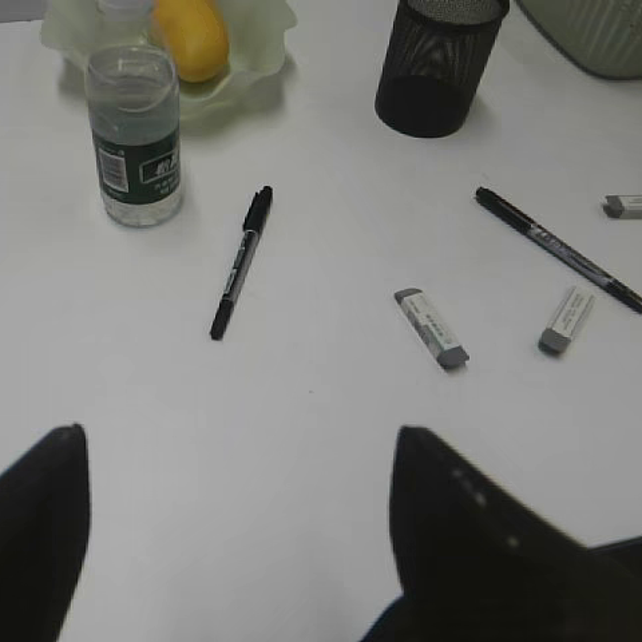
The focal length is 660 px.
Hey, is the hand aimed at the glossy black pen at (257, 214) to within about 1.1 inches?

No.

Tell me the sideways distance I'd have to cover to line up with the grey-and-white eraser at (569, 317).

Maybe 21.7 centimetres right.

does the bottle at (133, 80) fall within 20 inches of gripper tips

Yes.

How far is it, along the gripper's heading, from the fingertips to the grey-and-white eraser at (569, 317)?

29.3 centimetres along the approach axis.

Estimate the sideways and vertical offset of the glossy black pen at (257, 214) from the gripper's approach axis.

Shift 2.0 centimetres right and 4.1 centimetres down.

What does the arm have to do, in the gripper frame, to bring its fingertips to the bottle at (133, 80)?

Shift 5.8 centimetres left, 5.3 centimetres up and 30.9 centimetres forward.

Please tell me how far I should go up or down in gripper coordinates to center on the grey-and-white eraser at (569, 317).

Move 9.1 centimetres down.

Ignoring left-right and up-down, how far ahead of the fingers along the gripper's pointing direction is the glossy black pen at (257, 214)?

Still 36.5 centimetres.

